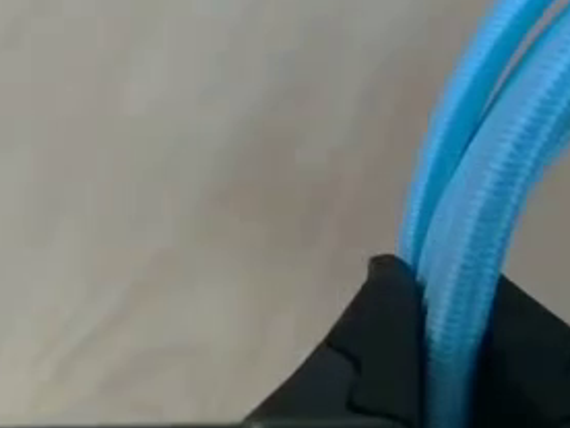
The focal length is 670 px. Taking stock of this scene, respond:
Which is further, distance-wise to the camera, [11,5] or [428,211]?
[11,5]

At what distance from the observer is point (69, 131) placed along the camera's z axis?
0.147 m

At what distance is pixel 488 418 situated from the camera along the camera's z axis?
3.01 inches

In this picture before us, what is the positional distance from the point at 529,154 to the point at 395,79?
2.69 inches

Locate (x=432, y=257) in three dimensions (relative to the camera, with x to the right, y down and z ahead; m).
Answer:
(0.020, 0.006, 0.088)

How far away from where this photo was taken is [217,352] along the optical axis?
16.0cm

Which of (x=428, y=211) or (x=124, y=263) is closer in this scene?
(x=428, y=211)

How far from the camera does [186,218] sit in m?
0.151

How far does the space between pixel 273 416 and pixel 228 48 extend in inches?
3.82

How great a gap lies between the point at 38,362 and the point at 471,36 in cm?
12.2

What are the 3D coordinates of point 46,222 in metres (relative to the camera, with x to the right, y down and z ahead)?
(-0.051, 0.001, 0.153)

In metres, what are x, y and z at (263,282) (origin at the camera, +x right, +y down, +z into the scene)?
(-0.004, 0.015, 0.155)

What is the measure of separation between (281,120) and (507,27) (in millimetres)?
66

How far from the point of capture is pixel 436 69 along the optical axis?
0.462 feet

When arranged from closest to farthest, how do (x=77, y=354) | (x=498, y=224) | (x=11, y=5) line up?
1. (x=498, y=224)
2. (x=11, y=5)
3. (x=77, y=354)

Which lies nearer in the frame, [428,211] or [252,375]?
[428,211]

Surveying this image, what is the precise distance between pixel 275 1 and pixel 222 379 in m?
0.087

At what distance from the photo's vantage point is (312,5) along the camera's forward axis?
13.8 cm

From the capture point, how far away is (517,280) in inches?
6.04

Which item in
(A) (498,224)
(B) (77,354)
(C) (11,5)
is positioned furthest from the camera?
(B) (77,354)

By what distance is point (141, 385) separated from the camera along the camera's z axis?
0.163 m

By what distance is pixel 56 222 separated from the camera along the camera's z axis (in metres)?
0.153

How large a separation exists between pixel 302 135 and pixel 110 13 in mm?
47
